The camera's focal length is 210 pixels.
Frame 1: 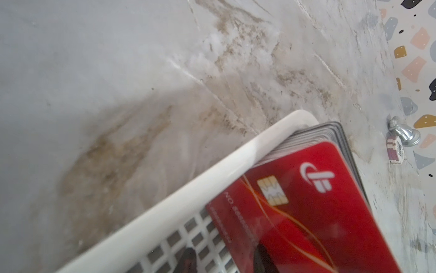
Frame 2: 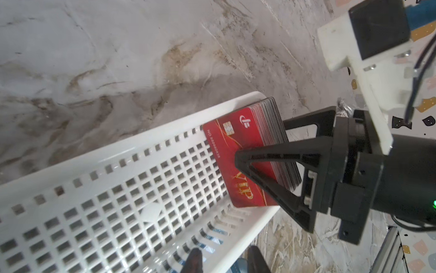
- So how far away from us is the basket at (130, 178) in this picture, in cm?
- roughly 15.5 centimetres
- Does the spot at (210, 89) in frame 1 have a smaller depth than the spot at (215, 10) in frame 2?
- yes
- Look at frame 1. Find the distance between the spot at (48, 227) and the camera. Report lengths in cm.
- roughly 7.4 centimetres
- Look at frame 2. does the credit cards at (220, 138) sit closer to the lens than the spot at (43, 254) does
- no
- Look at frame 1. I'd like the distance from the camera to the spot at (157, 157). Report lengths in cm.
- roughly 10.0 centimetres
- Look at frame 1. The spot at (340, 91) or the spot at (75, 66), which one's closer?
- the spot at (75, 66)
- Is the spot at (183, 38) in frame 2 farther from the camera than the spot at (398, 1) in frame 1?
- no
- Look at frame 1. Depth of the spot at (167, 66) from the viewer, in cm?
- roughly 11.0 centimetres
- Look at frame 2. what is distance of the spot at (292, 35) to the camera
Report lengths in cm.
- roughly 37.0 centimetres
